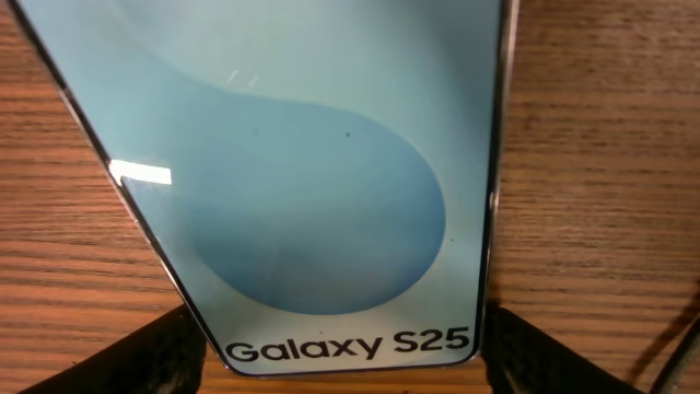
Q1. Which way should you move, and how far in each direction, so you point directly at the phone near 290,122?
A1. 0.3 inches to the left, then 2.3 inches up

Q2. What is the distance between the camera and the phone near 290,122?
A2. 2.3 inches

